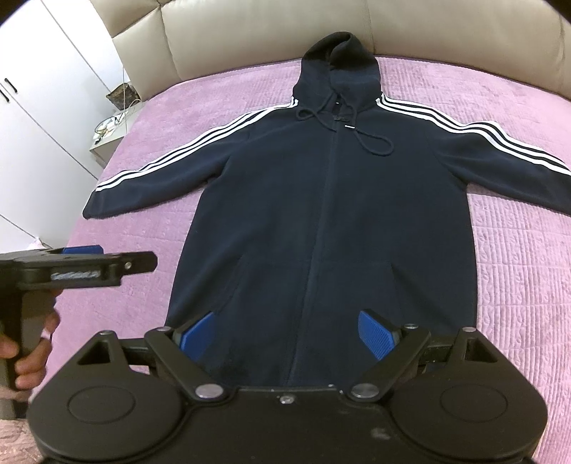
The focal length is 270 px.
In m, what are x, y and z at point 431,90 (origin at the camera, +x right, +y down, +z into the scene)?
(0.347, -0.379, 0.496)

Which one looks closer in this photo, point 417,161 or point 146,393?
point 146,393

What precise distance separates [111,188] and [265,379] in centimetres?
66.3

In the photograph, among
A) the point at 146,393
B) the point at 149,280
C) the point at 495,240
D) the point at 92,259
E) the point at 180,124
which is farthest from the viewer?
the point at 180,124

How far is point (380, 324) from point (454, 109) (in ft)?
1.972

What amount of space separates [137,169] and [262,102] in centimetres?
39.1

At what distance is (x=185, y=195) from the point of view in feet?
1.734

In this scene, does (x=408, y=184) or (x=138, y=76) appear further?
(x=138, y=76)

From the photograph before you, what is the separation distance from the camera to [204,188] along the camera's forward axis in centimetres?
51.9

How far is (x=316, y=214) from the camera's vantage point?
41.5cm

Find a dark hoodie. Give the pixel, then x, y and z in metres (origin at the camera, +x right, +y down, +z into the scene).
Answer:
(321, 214), at (0.051, -0.050, 0.413)

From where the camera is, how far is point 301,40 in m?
0.596

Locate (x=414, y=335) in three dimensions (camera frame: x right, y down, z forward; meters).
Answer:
(0.044, 0.031, 0.082)

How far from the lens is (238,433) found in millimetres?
42

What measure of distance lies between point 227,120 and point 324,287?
0.503m

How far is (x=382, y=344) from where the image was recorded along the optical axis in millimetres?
98

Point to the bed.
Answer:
(517, 278)

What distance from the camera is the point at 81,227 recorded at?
0.611m

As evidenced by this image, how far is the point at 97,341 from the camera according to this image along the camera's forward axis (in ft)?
0.230
